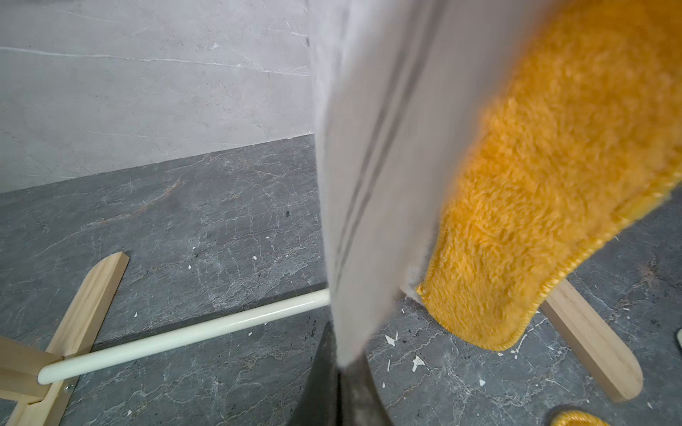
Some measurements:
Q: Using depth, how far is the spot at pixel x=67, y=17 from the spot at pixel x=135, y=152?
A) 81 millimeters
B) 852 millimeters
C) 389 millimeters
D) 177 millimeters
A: D
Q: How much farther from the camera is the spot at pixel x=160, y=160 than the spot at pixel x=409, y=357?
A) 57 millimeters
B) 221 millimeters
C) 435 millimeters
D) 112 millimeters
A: B
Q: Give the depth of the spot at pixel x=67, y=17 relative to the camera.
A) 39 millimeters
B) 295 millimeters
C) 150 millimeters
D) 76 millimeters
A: B
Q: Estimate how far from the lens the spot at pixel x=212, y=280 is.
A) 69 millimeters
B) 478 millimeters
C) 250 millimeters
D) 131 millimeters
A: C
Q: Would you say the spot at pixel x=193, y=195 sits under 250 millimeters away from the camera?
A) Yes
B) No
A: B
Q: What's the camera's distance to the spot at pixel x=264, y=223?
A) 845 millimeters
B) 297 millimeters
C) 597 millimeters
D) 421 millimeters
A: B
